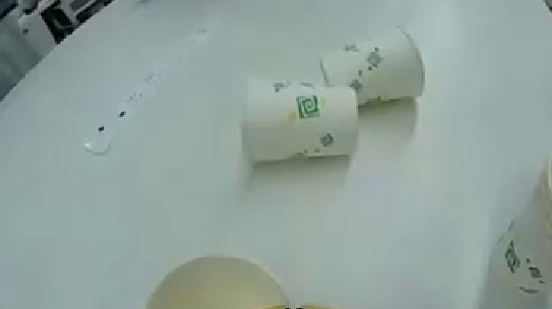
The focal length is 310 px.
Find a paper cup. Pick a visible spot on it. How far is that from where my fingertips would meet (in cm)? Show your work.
Where the fingertips would meet: pixel (283, 278), depth ≈ 12.4 cm
Paper cup: pixel (294, 118), depth ≈ 21.7 cm
Forward = object depth - fingertip depth = 21.7 - 12.4 = 9.3 cm
Right of the fingertips ≈ 0.6 cm
Down from the fingertips ≈ -7.9 cm
Straight-line distance = sqrt(forward^2 + right^2 + down^2) = sqrt(9.3^2 + 0.6^2 + (-7.9)^2) = 12.2 cm
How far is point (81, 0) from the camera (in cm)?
192.7
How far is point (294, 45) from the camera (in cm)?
38.6
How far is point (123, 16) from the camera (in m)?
0.643
